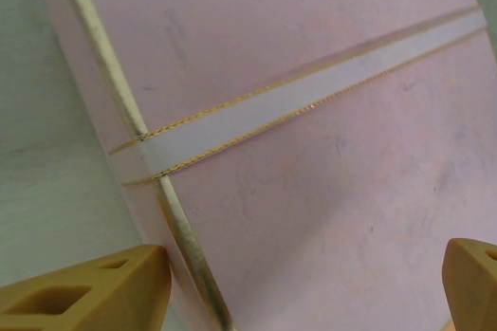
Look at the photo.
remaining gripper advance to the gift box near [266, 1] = 3.5 centimetres
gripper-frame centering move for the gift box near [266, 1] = 1.0 centimetres left, 5.7 centimetres up
